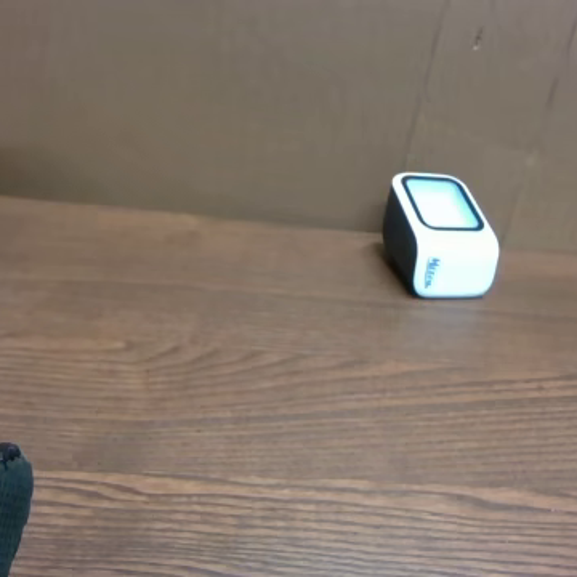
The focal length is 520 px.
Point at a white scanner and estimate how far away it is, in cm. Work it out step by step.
Pixel: (441, 236)
Opposite edges: (382, 236), (496, 236)
Size in pixels = 496 − 382 = 114 px
True size ≈ 11.8 cm
Depth = focal length × true size ÷ size in pixels = 520 × 11.8 ÷ 114 = 53.8 cm
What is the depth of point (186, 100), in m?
0.565
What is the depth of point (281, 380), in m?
0.377
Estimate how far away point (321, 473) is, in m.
0.310
